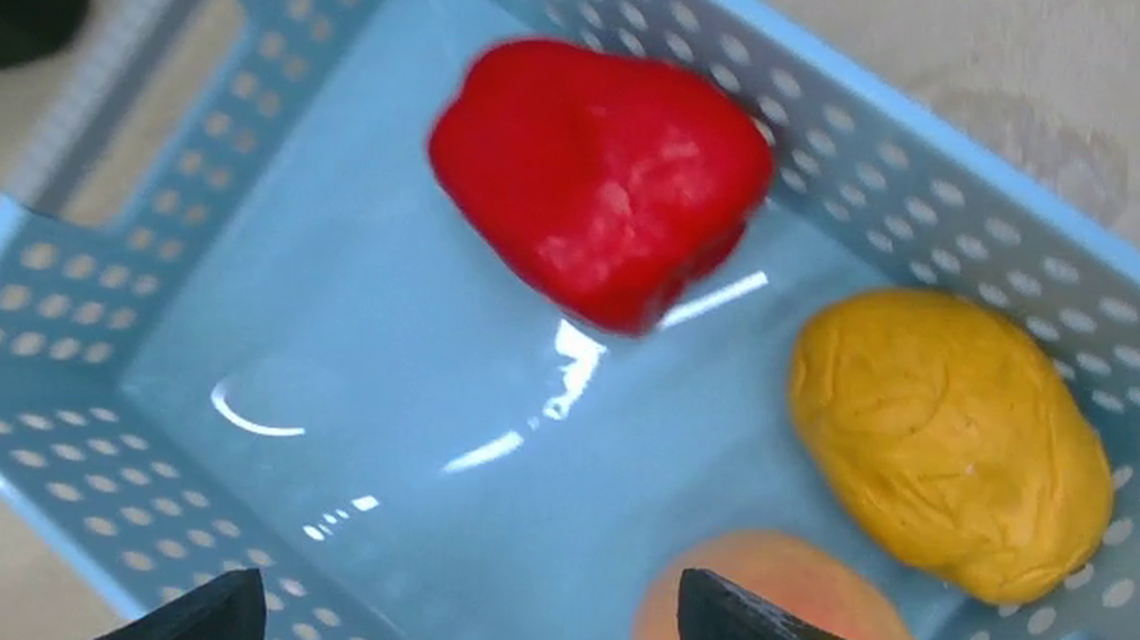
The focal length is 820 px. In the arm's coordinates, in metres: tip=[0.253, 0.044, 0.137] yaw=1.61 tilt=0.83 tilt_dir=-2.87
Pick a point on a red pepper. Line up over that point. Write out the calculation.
Red pepper: pixel (600, 154)
Spot straight below the gripper: (558, 522)
Offset right in the image ≈ 0.021 m
Offset up in the image ≈ 0.098 m
Image right, in the arm's axes = (cos(yaw), sin(yaw)) = (cos(1.61), sin(1.61)) = (-0.039, 0.999)
Image up, in the arm's axes = (-sin(yaw), cos(yaw)) = (-0.999, -0.039)
Move = offset right × image right + offset up × image up = 0.021 × (-0.039, 0.999) + 0.098 × (-0.999, -0.039) = (-0.099, 0.017) m
Target = tip + move = (0.253, 0.044) + (-0.099, 0.017) = (0.154, 0.061) m
Length of the move = √((-0.099)² + 0.017²) = 0.100 m
Lined up to begin with (within 0.02 m)? 0.100 ≥ 0.02, so no
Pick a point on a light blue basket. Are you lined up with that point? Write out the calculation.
Light blue basket: pixel (250, 378)
Spot straight below the gripper: (558, 522)
Offset right in the image ≈ -0.108 m
Offset up in the image ≈ 0.050 m
Image right, in the arm's axes = (cos(yaw), sin(yaw)) = (cos(1.61), sin(1.61)) = (-0.039, 0.999)
Image up, in the arm's axes = (-sin(yaw), cos(yaw)) = (-0.999, -0.039)
Move = offset right × image right + offset up × image up = -0.108 × (-0.039, 0.999) + 0.050 × (-0.999, -0.039) = (-0.046, -0.110) m
Target = tip + move = (0.253, 0.044) + (-0.046, -0.110) = (0.207, -0.066) m
Length of the move = √((-0.046)² + (-0.110)²) = 0.119 m
Lined up (within 0.02 m)? 0.119 ≥ 0.02, so no
